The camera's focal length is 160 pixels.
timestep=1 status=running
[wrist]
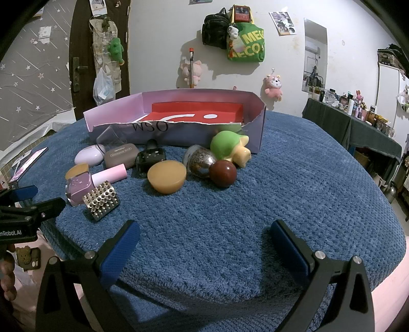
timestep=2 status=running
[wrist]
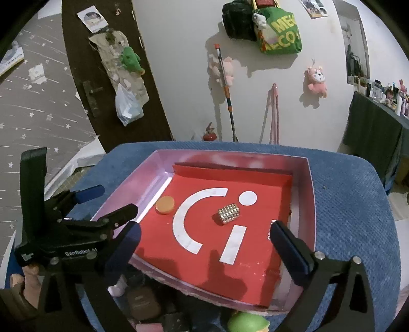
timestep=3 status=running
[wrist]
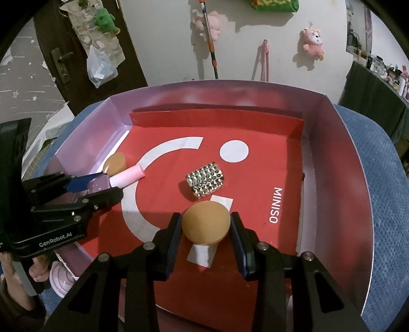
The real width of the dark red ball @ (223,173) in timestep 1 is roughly 27 mm.
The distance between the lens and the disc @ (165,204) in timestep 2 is 287 mm.
